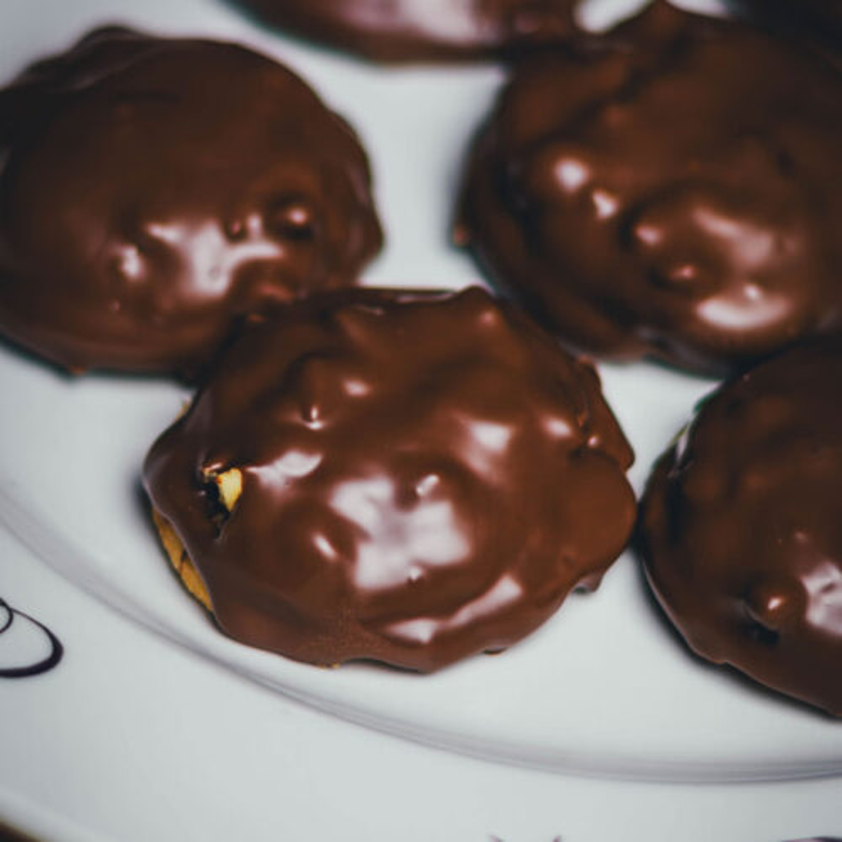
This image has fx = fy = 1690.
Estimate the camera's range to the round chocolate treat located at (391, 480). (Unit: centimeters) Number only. 18.3
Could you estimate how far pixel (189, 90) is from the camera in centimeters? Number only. 20.5
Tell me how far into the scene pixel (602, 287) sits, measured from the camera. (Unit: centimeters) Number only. 20.4
